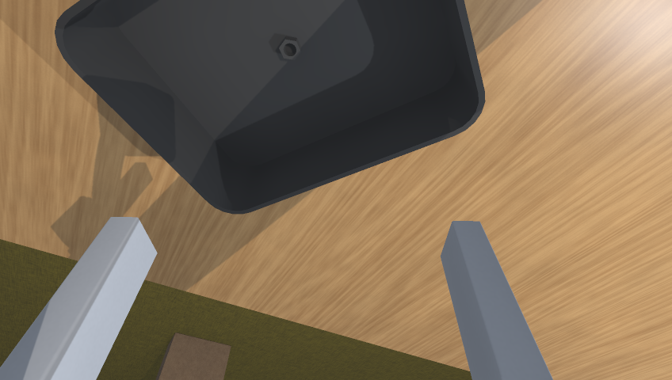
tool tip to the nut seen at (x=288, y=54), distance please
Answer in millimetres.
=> Approx. 126 millimetres.
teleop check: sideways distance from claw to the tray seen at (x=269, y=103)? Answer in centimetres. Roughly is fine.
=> Left: 3 centimetres.
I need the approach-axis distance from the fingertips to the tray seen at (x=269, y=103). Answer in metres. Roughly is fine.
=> Approx. 0.13 metres.
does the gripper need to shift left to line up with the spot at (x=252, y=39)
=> Yes.
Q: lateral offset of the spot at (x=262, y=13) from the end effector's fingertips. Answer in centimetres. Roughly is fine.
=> Left: 3 centimetres.
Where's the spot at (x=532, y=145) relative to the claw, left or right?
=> Right.
